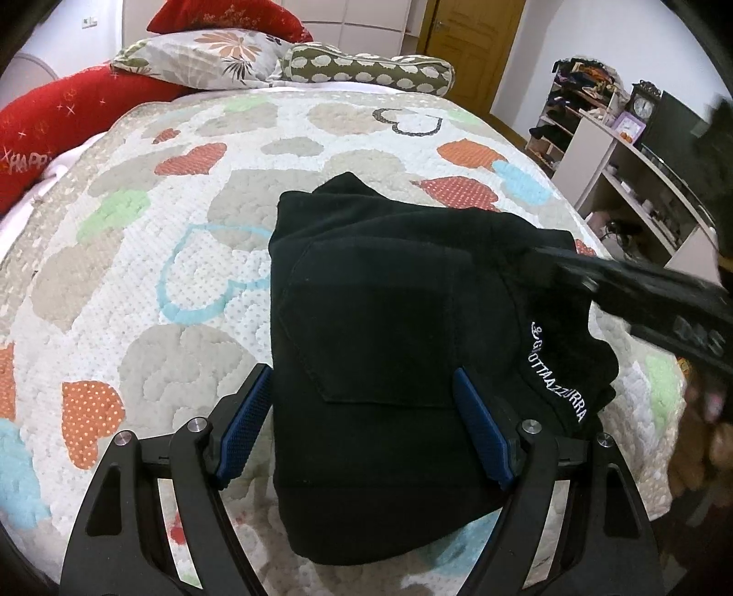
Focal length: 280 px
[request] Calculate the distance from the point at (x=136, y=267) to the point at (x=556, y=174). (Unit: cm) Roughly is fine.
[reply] I'd say 191 cm.
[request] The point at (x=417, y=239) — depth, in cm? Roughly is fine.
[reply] Somewhere near 15 cm.
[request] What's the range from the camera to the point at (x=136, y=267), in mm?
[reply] Its depth is about 158 mm.
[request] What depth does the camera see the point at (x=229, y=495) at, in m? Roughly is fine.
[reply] The point at (x=229, y=495) sits about 0.09 m away.
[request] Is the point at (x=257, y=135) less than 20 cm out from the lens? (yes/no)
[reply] No
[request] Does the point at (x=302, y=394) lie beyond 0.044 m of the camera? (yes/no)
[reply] Yes
